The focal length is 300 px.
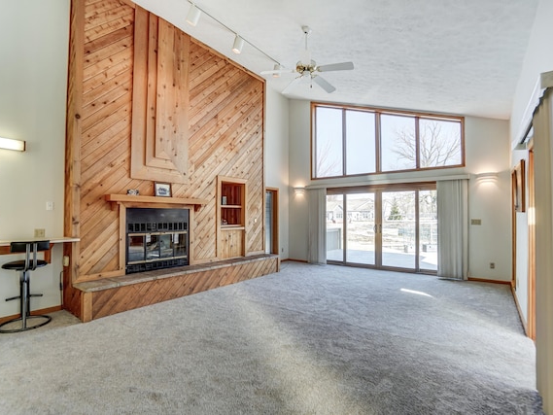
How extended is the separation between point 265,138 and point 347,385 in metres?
6.07

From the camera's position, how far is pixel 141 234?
4745 mm

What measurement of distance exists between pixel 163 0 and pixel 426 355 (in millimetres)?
5716

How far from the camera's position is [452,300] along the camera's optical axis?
452 cm

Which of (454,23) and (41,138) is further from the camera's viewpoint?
(41,138)

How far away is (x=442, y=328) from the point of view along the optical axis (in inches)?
134

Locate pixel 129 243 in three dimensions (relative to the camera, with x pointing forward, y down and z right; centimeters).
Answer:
(462, 55, -225)

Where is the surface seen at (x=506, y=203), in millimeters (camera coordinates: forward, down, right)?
(5558, -73, 4357)

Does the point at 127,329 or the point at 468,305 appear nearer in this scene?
the point at 127,329

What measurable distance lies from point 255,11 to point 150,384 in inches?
179

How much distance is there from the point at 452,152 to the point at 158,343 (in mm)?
6398

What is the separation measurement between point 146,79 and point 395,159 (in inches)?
211

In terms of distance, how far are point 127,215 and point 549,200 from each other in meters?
4.85

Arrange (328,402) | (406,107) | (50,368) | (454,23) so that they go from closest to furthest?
(328,402) < (50,368) < (454,23) < (406,107)

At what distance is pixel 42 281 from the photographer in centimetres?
394

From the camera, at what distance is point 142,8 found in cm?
478

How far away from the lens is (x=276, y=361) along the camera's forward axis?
2668 millimetres

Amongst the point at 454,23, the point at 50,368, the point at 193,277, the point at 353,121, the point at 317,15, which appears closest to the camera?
the point at 50,368

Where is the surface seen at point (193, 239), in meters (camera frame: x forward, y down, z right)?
(5.52, 0.59, -1.52)

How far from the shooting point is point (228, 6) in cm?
419

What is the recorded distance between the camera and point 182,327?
349cm

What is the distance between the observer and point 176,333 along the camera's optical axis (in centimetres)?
329
